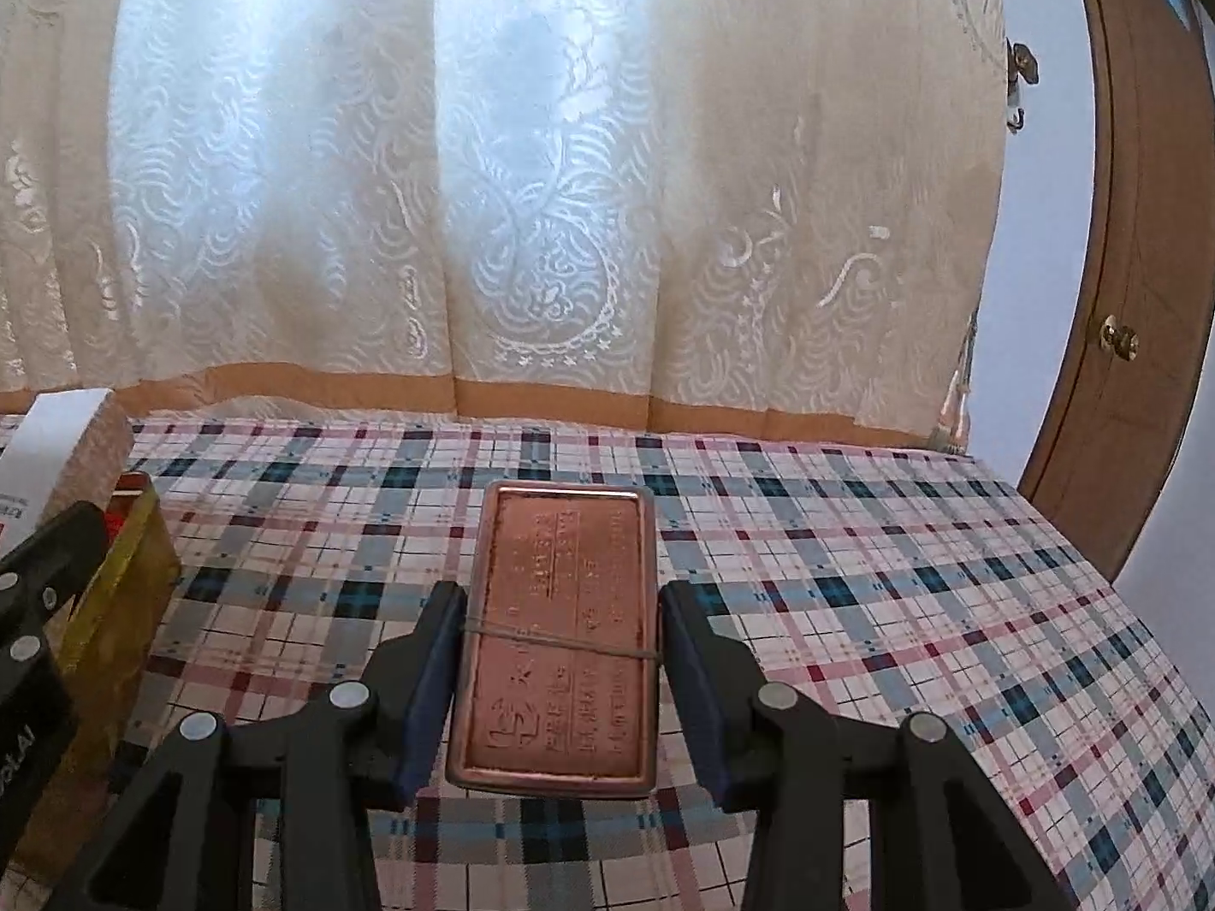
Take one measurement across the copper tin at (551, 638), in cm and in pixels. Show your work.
Actual span ≈ 4.0 cm
Endpoints: (466, 634), (656, 645)
Span in the image = √((656 − 466)² + (645 − 634)²) = 190 px
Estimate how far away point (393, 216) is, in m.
0.305
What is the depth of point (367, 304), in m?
0.342
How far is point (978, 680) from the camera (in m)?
0.196
